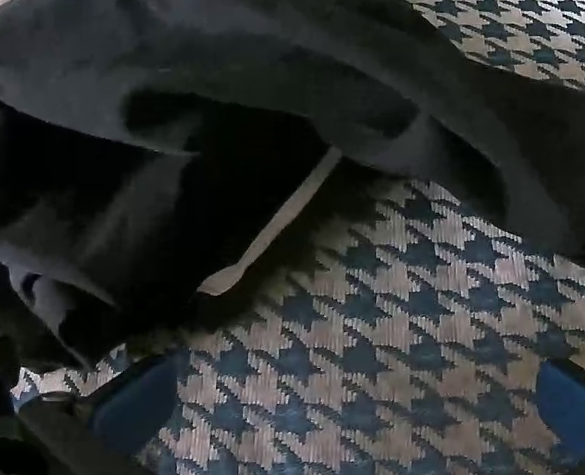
[request] Depth comparison between the spot at x=394, y=468 and the spot at x=40, y=351: which is farther? Reply in plain English.
[reply] Between the spot at x=40, y=351 and the spot at x=394, y=468, the one that lies farther from the camera is the spot at x=40, y=351.
[request] depth from camera for the spot at x=347, y=413
A rough figure will do. Reply in plain English.
[reply] The camera's distance to the spot at x=347, y=413 comes out to 190 mm.
[request] What's the range from the camera to the spot at x=559, y=148? A rough figure will do. Reply in plain English.
[reply] The distance between the lens and the spot at x=559, y=148 is 176 mm.
[request] If I'm looking through this camera, how far away is the spot at x=523, y=80? A rough figure will do. Reply in plain English.
[reply] The spot at x=523, y=80 is at a depth of 192 mm.
[request] What distance separates the spot at x=490, y=121 from the camera? A rough figure will do. Reply in plain English.
[reply] The picture puts the spot at x=490, y=121 at a depth of 172 mm.
